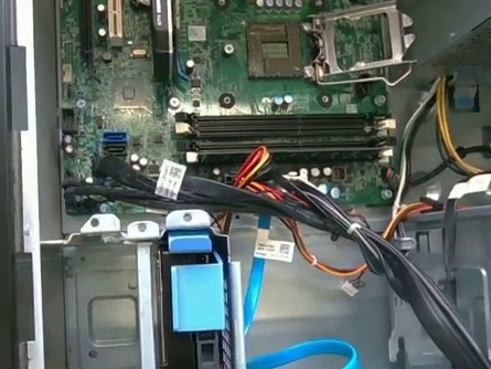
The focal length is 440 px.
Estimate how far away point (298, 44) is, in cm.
32.7
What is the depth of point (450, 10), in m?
0.271
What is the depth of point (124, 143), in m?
0.309
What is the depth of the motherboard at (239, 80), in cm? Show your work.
Real size ≈ 22.3 cm
Edge pixels: (60, 84), (370, 78)
Size in the image = √((370 - 60)² + (84 - 78)²) = 310 px
Distance = focal length × real size / size in the image = 440 × 22.3 / 310 = 31.7 cm
